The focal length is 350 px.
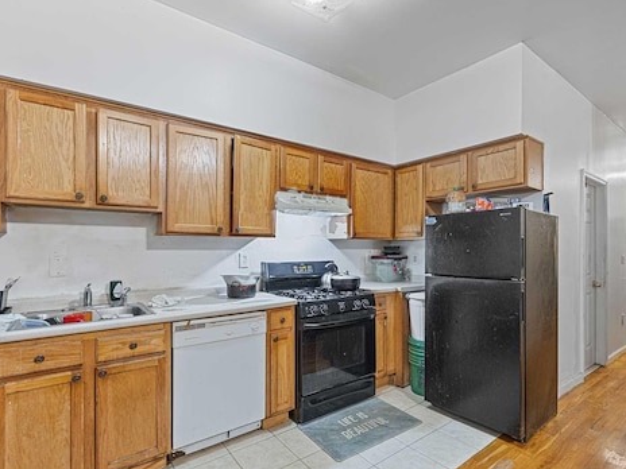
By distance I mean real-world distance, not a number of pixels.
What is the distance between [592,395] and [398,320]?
189 centimetres

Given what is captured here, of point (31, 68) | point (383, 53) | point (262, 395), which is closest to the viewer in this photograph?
point (31, 68)

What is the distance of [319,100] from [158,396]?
8.79 feet

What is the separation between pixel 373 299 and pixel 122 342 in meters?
1.94

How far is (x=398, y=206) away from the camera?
12.4 feet

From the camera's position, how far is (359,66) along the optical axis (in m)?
3.21

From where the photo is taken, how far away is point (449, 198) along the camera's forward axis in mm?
3208

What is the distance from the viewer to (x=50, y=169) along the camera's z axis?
6.85 ft

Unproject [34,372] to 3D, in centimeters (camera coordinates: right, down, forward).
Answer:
(-137, 68, 173)

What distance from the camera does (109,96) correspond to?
2.26 m

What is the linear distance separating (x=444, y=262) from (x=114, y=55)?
2712mm

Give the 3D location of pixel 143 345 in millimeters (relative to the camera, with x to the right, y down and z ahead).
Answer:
(-977, 650, 2028)

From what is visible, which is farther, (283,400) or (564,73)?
(564,73)

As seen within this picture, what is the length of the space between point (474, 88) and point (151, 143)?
265 centimetres

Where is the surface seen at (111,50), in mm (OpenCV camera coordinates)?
(-1254, -1141, 2287)

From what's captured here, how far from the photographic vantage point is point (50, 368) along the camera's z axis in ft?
5.79

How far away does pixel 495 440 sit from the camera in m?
2.37

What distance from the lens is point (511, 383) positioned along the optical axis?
7.62 feet

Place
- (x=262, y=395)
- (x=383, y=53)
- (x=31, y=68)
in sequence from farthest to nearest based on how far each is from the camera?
(x=383, y=53)
(x=262, y=395)
(x=31, y=68)

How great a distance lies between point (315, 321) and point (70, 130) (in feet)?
6.57

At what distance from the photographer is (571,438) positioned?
2377mm

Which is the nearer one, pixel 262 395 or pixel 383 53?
pixel 262 395

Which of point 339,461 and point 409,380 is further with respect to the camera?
point 409,380
